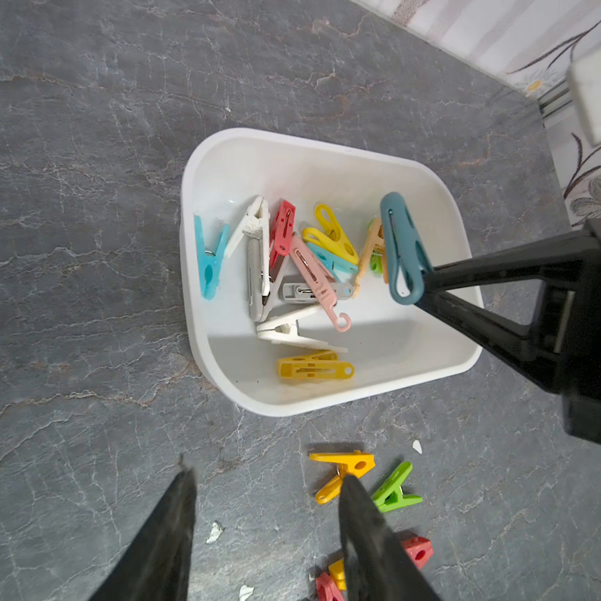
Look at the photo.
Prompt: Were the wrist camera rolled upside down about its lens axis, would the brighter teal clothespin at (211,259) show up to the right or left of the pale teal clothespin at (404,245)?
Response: Right

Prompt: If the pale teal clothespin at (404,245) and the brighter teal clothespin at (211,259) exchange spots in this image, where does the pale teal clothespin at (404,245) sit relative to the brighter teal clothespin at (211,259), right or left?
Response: Left

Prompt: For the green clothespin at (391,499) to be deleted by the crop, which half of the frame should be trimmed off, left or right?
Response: Right

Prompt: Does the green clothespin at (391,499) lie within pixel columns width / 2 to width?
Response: Yes

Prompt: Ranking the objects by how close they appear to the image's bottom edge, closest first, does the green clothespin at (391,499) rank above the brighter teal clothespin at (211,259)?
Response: Yes

